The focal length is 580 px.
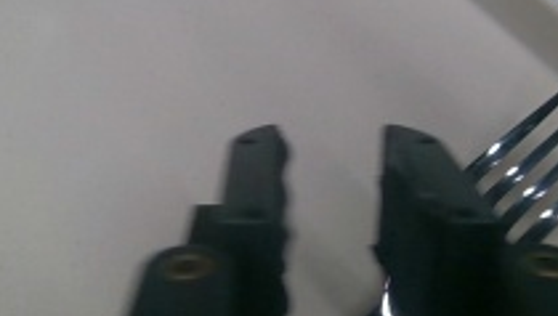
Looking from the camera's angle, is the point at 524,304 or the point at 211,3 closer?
the point at 524,304

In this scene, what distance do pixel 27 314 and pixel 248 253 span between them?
82mm

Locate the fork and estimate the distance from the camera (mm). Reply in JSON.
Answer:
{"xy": [546, 155], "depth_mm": 138}

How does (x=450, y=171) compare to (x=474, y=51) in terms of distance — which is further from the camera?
(x=474, y=51)

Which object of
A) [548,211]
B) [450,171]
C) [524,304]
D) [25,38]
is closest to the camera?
[524,304]

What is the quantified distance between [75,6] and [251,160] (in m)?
0.09

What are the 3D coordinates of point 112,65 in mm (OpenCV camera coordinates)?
(-43, -24, 151)

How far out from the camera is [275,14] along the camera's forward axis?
0.503 feet

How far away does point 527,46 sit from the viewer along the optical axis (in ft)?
0.48

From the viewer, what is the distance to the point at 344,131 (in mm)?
143

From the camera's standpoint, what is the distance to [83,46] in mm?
153

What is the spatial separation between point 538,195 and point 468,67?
0.04 m

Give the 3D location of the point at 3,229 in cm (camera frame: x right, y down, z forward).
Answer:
(-6.6, 1.7, 13.9)

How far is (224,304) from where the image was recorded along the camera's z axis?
6.3cm

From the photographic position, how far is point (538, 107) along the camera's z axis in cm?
14.2

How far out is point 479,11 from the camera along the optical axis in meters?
0.15

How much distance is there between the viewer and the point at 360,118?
0.472 ft
